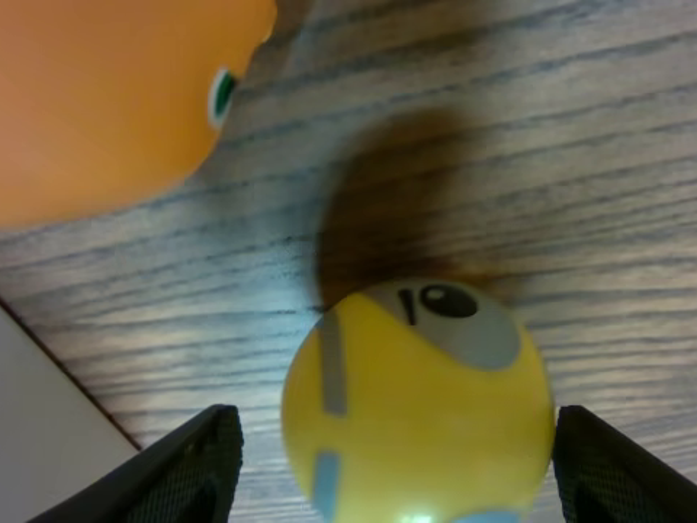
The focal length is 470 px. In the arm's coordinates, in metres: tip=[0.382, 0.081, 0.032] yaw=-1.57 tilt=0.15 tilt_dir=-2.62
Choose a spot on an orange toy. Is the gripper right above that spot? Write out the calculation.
Orange toy: pixel (82, 86)
Spot straight below the gripper: (388, 432)
Gap right in the picture ~ -0.031 m
Gap up in the picture ~ 0.070 m
Picture right, in the arm's axes = (cos(yaw), sin(yaw)) = (cos(-1.57), sin(-1.57)) = (0.001, -1.000)
Picture up, in the arm's axes = (-sin(yaw), cos(yaw)) = (1.000, 0.001)
Move = gap right * picture right + gap up * picture up = -0.031 * (0.001, -1.000) + 0.070 * (1.000, 0.001) = (0.070, 0.031) m
Goal = tip + move = (0.382, 0.081) + (0.070, 0.031) = (0.452, 0.112) m
Distance to move = sqrt(0.070**2 + 0.031**2) = 0.077 m
Lined up (within 0.02 m)? 0.077 >= 0.02, so no
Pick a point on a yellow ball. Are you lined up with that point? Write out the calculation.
Yellow ball: pixel (417, 411)
Spot straight below the gripper: (388, 432)
Gap right in the picture ~ 0.005 m
Gap up in the picture ~ 0.013 m
Picture right, in the arm's axes = (cos(yaw), sin(yaw)) = (cos(-1.57), sin(-1.57)) = (0.001, -1.000)
Picture up, in the arm's axes = (-sin(yaw), cos(yaw)) = (1.000, 0.001)
Move = gap right * picture right + gap up * picture up = 0.005 * (0.001, -1.000) + 0.013 * (1.000, 0.001) = (0.013, -0.005) m
Goal = tip + move = (0.382, 0.081) + (0.013, -0.005) = (0.395, 0.076) m
Distance to move = sqrt(0.013**2 + (-0.005)**2) = 0.014 m
Lined up (within 0.02 m)? 0.014 < 0.02, so yes
